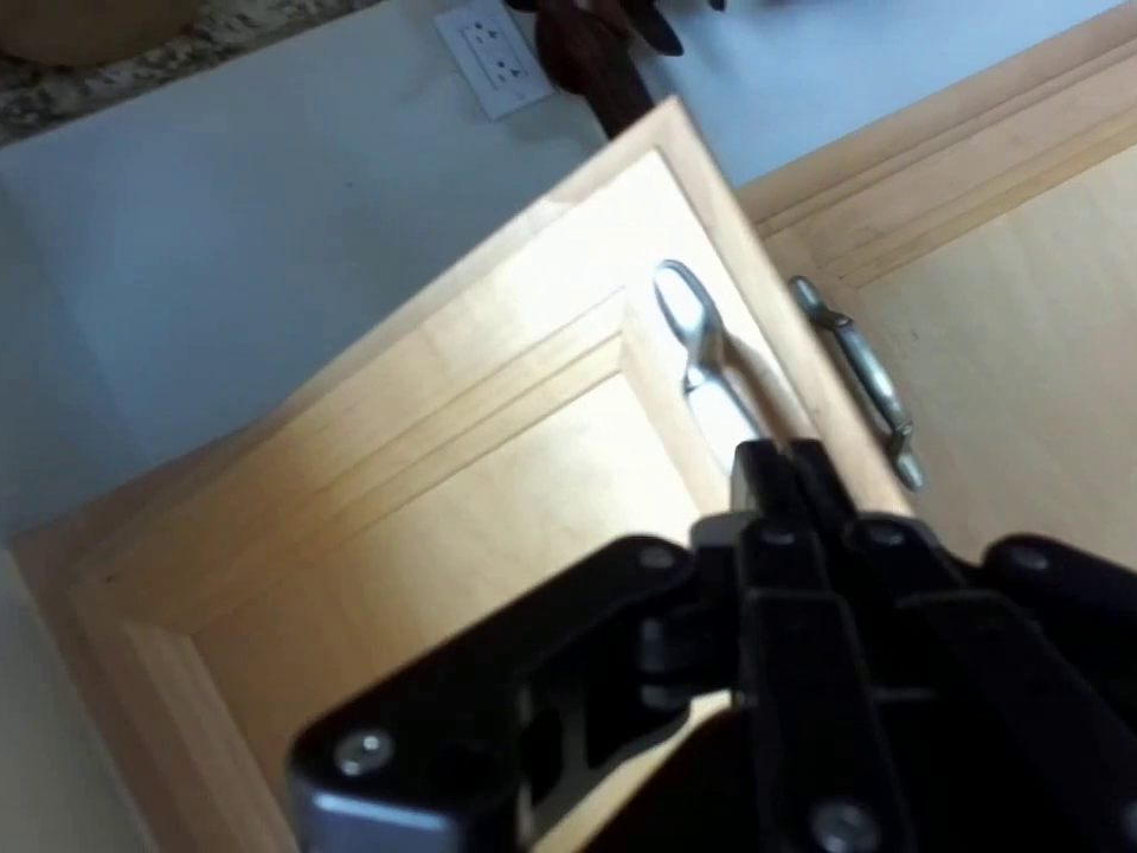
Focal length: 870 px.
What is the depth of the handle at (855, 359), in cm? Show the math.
Real size ≈ 12.7 cm
Edge pixels: (811, 282), (926, 484)
Size in pixels = √((926 − 811)² + (484 − 282)²) = 232 px
Depth = focal length × real size / size in pixels = 870 × 12.7 / 232 = 47.6 cm
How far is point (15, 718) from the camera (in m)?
0.354
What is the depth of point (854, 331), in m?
0.443
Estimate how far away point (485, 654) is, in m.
0.099
